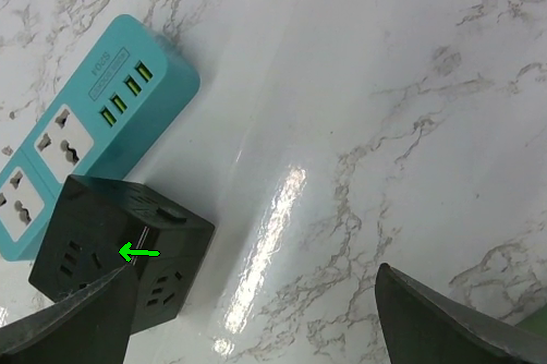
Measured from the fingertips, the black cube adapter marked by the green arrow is 7.1 centimetres away.
